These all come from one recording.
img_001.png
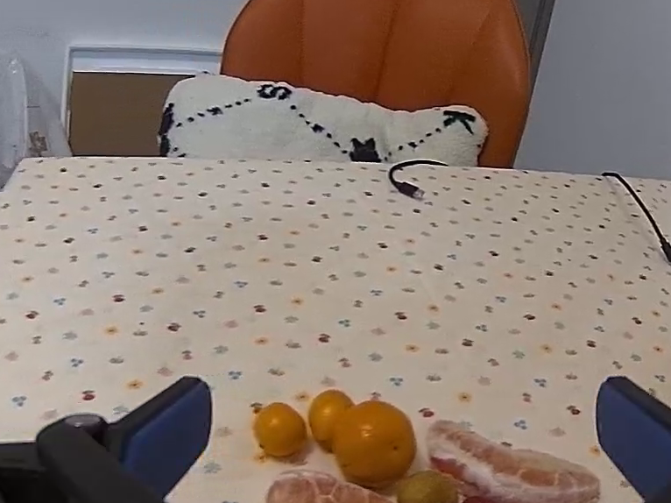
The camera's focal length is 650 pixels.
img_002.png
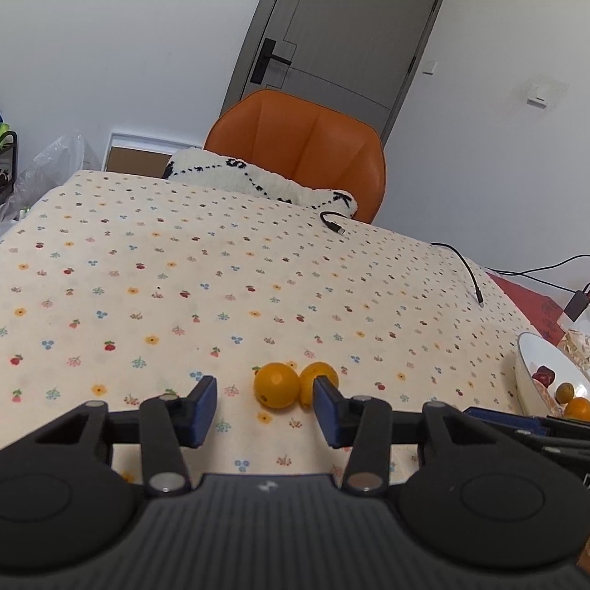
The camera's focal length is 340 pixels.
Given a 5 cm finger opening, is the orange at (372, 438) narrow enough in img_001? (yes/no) yes
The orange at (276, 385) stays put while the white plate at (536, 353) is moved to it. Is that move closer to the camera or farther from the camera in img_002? closer
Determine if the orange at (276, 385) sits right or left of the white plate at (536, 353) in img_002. left
